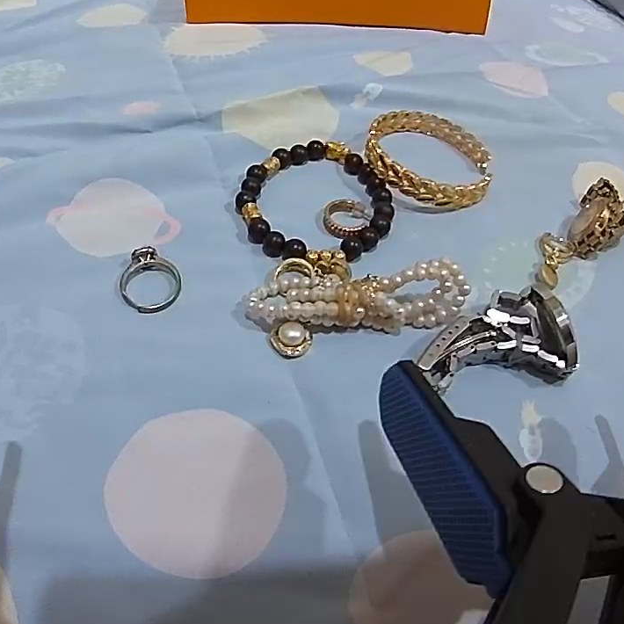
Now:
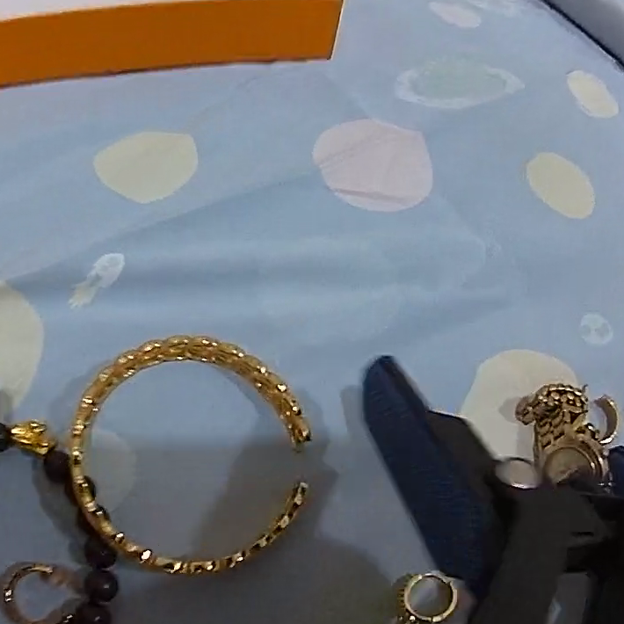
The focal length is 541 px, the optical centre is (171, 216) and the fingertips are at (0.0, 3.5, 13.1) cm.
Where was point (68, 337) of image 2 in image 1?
[353, 114]
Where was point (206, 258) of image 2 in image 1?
[425, 94]
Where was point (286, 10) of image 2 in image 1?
out of view
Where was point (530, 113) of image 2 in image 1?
[613, 74]
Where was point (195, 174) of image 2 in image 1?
[412, 67]
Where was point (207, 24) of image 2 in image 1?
[412, 0]
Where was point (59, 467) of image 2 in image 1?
[355, 162]
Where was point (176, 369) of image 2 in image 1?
[411, 135]
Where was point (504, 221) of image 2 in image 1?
[594, 114]
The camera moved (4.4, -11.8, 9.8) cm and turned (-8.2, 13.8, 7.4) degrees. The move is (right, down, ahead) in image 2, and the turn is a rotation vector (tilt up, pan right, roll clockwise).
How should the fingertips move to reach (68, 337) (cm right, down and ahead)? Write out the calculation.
In image 1: (353, 114)
Lens distortion: small
Without the rotation = (353, 114) rotated by (8.2, -13.8, -7.4) degrees = (202, 23)
Parallax in y = 23 - 337 = -314 px
Pixels from centre = 23 - 216 = -193 px
Depth = (focal length × move down - pixels from centre × move ahead) / parallax = (541 × (-11.8) - (-193) × 9.8) / (-314) = (-6383.8 - (-1891.4)) / (-314) = -4492.4 / (-314) = 14.3 cm
Right of the camera = (x - centre x) × depth / focal length = (68 - 171) × 14.3 / 541 = -2.7 cm
Down from the camera = (y - centre y) × depth / focal length = (337 - 216) × 14.3 / 541 = 3.2 cm
From the fingertips = (right, down, depth) - fingertips = (-2.7, 3.2, 14.3) - (0.0, 3.5, 13.1) = (-2.7, -0.3, 1.2) cm
If I closed now, would that point be between the fingertips? maybe
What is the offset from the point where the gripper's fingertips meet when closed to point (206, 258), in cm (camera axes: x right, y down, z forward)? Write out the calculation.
In image 1: (425, 94)
Lens distortion: too large to triangulate
Estimated depth ≈ 15.3 cm
Right of the camera = (x - centre x) × depth / focal length = (206 - 171) × 15.3 / 541 = 1.0 cm
Down from the camera = (y - centre y) × depth / focal length = (258 - 216) × 15.3 / 541 = 1.2 cm
From the fingertips = (right, down, depth) - fingertips = (1.0, 1.2, 15.3) - (0.0, 3.5, 13.1) = (1.0, -2.3, 2.2) cm
If I closed now, would that point be between the fingertips? no
